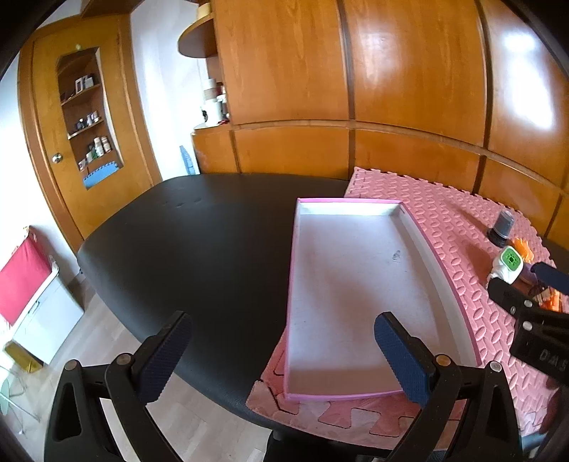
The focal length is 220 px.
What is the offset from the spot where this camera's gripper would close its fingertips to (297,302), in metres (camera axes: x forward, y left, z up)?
(0.106, -0.016, -0.025)

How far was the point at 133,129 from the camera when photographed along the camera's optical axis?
1.27 metres

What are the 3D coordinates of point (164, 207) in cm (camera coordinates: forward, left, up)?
(58.7, 35.9, 12.5)

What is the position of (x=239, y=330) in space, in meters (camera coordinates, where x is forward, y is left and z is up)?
(0.245, 0.052, -0.098)

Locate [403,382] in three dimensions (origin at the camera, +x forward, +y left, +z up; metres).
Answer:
(0.069, -0.050, -0.056)

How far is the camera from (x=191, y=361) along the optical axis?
0.728 ft

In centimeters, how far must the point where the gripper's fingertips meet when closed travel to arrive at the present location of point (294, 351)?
8.9

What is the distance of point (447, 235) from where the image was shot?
307 millimetres

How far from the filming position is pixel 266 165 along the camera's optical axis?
67.1 cm

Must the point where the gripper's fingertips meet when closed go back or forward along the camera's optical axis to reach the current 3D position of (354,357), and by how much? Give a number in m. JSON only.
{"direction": "forward", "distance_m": 0.049}

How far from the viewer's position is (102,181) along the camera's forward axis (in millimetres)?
1199

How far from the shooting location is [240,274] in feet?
1.06

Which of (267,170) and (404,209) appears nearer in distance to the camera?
(404,209)

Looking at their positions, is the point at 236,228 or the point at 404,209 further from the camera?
the point at 236,228

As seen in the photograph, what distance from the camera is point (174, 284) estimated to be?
1.071 feet

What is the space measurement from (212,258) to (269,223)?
0.13 metres

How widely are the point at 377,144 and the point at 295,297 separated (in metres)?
0.47

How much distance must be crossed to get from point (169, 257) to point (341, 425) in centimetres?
39.5

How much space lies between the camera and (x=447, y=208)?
0.37 metres

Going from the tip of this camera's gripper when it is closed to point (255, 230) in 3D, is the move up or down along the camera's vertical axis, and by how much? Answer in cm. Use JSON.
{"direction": "up", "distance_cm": 6.9}

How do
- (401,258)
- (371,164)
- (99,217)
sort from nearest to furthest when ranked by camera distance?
1. (401,258)
2. (371,164)
3. (99,217)

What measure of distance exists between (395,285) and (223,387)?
228 mm

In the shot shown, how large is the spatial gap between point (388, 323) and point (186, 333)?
0.10m

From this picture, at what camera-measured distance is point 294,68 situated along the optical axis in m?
0.43

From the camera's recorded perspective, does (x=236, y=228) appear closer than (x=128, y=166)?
Yes

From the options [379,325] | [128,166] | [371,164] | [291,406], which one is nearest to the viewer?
[379,325]

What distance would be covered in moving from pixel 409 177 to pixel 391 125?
14.6 cm
